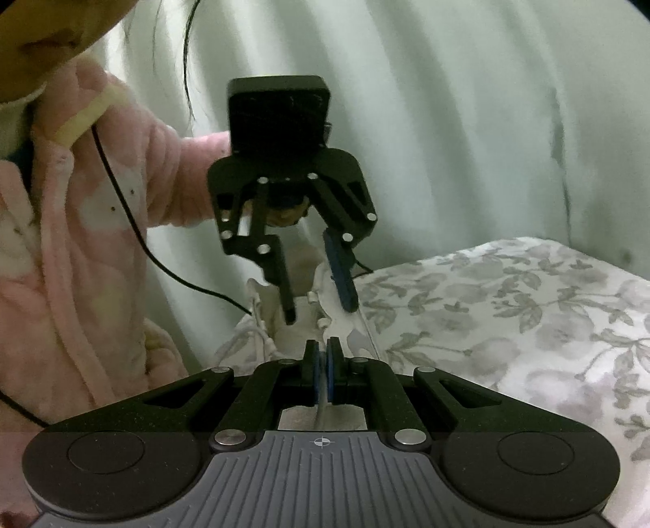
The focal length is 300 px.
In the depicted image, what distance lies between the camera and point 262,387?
8.3 centimetres

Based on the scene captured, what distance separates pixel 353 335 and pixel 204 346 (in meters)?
0.677

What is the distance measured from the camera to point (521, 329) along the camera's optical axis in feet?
0.773

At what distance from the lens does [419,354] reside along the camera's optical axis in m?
0.260

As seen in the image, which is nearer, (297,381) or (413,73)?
(297,381)

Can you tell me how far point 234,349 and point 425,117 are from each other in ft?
1.635

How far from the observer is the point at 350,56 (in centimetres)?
45.9

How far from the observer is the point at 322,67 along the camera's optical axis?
1.590ft

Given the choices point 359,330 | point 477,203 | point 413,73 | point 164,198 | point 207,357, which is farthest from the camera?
point 207,357

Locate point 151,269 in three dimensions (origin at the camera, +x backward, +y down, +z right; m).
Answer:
(-0.696, -0.022, -0.434)

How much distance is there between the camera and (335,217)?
215mm

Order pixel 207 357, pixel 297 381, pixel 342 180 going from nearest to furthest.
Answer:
1. pixel 297 381
2. pixel 342 180
3. pixel 207 357

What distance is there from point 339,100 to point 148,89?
49.0cm

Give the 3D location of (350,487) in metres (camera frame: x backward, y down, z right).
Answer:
(-0.042, 0.035, 0.005)

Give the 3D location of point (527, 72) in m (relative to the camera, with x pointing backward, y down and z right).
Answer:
(-0.288, -0.299, 0.301)

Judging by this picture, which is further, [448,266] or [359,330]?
[448,266]

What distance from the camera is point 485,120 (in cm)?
42.7

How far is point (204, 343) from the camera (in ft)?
2.461

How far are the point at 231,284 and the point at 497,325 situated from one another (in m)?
0.580

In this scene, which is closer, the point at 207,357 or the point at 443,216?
the point at 443,216

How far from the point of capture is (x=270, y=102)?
8.40 inches

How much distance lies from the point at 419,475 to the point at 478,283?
1.219 ft

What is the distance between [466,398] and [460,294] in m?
0.303
